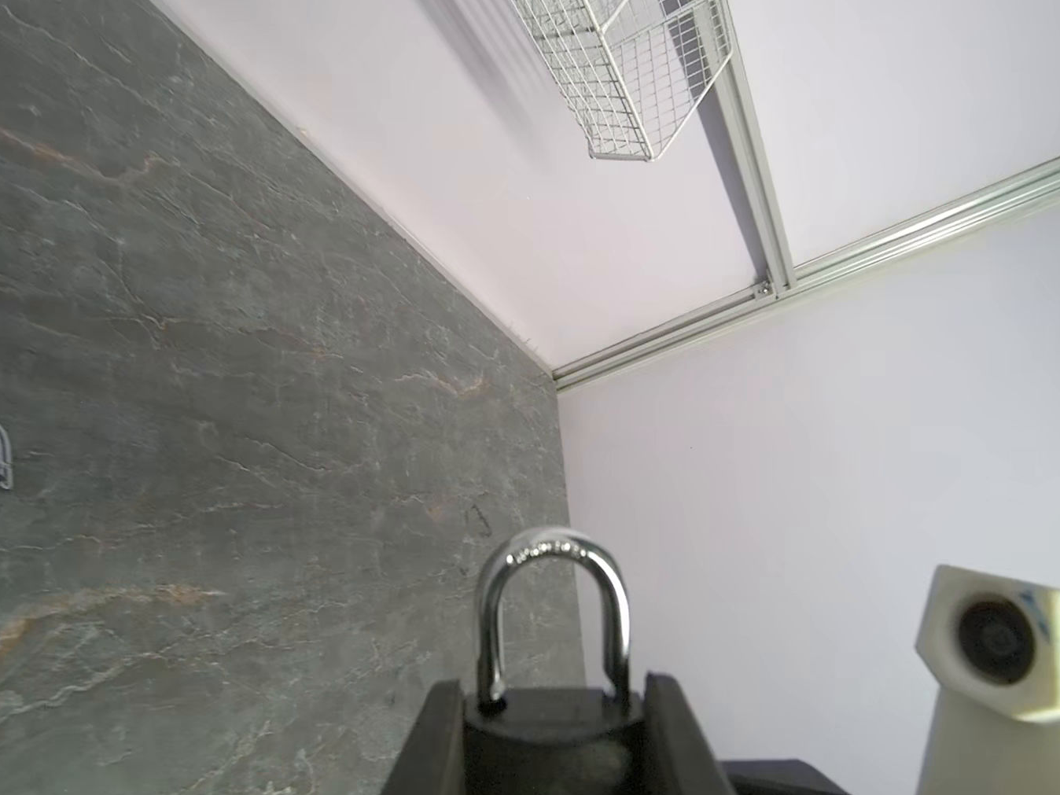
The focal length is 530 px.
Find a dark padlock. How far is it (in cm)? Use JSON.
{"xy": [551, 742], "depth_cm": 7.8}
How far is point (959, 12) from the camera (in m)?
0.511
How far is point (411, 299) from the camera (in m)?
0.607
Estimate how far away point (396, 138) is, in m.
0.570
